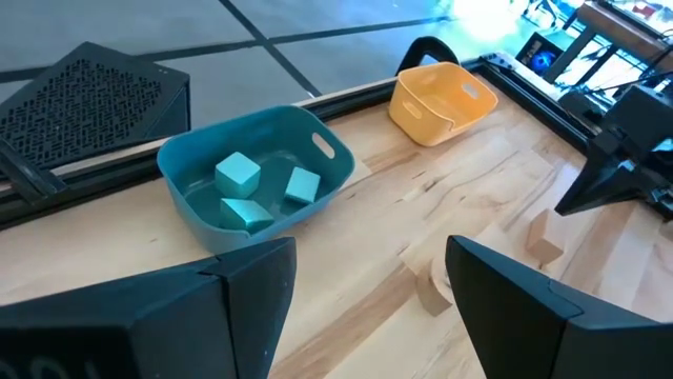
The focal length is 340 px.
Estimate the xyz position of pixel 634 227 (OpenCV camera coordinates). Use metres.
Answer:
(0.447, 0.053, 0.511)

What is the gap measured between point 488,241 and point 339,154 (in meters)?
0.208

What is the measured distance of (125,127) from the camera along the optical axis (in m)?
0.681

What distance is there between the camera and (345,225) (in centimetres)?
34.9

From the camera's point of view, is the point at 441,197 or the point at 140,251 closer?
the point at 140,251

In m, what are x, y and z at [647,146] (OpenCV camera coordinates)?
(0.270, -0.040, 0.296)

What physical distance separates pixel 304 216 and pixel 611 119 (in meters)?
0.300

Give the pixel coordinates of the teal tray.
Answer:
[327, 148]

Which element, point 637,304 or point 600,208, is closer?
point 637,304

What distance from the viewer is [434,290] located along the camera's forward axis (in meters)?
0.315

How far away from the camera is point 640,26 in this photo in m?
1.506

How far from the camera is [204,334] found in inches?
2.04

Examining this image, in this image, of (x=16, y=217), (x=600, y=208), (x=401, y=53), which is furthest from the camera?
(x=401, y=53)

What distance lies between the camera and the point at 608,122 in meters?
0.319

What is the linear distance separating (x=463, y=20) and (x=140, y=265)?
382.5 cm

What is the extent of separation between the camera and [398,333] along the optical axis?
294 millimetres

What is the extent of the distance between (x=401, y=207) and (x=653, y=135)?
0.761ft

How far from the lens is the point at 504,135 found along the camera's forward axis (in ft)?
1.845
